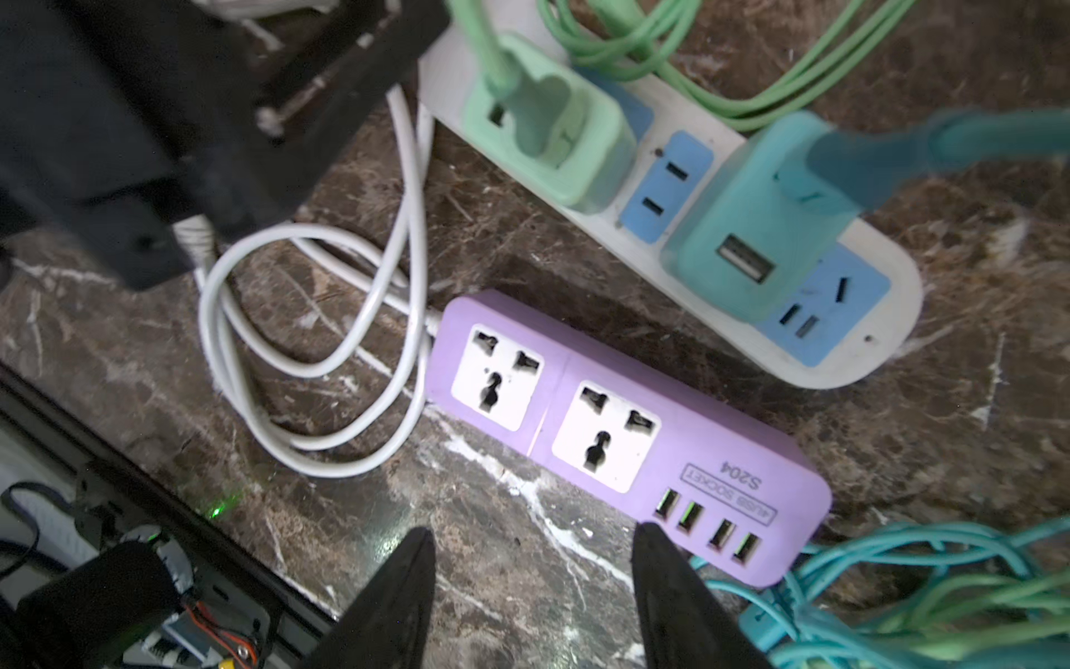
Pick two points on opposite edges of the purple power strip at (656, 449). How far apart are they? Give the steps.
Real span ≈ 15.8 cm
Opposite edges: (437, 328), (812, 535)
Span in the image = √((812 − 437)² + (535 − 328)²) = 428 px
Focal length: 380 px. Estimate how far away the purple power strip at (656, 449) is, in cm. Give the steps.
Depth = focal length × real span / span in the image = 380 × 15.8 / 428 = 14.0 cm
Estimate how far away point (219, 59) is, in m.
0.075
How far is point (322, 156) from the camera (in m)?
0.098
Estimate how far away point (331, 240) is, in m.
0.195
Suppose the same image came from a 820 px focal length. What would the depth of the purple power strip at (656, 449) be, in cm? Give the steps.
Depth = focal length × real span / span in the image = 820 × 15.8 / 428 = 30.3 cm
